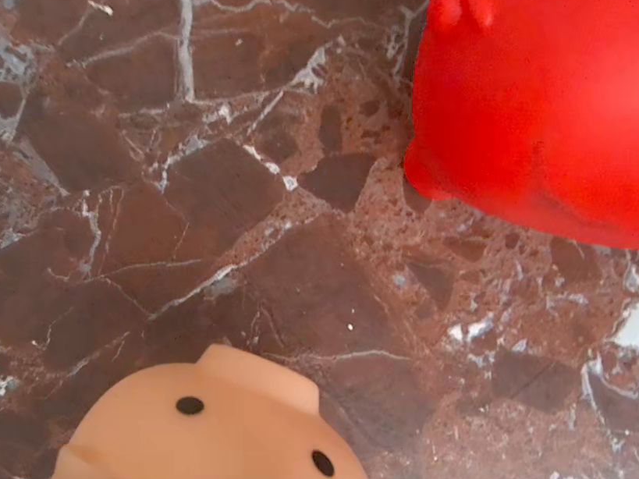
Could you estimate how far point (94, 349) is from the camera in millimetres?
205

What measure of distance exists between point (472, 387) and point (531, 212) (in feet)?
0.254

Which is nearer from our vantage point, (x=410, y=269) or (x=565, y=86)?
(x=565, y=86)

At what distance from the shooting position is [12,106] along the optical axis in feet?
0.693

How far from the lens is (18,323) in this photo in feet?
0.656

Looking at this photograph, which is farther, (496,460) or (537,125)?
(496,460)

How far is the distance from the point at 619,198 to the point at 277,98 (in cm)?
12.6

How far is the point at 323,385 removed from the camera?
0.725 feet

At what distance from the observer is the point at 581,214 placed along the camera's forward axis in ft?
0.592

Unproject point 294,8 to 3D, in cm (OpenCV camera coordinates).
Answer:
(-1.4, -9.5, 24.0)

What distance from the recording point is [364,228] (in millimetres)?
233

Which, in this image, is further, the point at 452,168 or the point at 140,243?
the point at 140,243

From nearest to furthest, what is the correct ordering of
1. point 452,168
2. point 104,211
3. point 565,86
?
point 565,86 → point 452,168 → point 104,211

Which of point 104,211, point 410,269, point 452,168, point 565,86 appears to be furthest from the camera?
point 410,269

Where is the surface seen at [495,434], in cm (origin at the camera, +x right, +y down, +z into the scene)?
(6.7, 7.4, 23.1)

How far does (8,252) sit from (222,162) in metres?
0.100

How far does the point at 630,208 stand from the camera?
173 mm

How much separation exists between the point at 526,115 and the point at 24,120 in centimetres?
19.1

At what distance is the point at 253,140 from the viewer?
0.751 feet

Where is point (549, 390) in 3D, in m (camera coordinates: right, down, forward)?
(0.088, 0.058, 0.238)

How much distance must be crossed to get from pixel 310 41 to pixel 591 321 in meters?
0.159

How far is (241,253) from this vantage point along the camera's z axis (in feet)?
0.728

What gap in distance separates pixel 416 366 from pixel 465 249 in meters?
0.050
